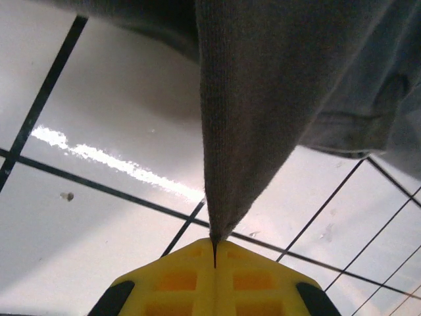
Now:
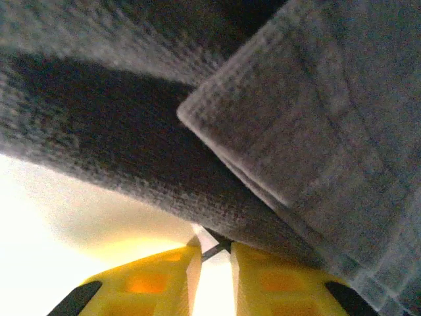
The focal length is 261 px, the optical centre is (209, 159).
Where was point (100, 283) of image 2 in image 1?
on the gripper
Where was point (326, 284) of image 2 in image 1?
on the gripper
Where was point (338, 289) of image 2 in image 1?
on the gripper
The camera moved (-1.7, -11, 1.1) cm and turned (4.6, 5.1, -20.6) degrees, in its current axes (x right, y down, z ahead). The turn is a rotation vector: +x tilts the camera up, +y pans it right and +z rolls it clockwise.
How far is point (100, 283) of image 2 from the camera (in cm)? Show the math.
Match in image 1: it moves with the camera, so can't triangulate
Depth ≈ 6.3 cm
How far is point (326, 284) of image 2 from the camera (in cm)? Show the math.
Match in image 1: it moves with the camera, so can't triangulate
Depth ≈ 6.3 cm
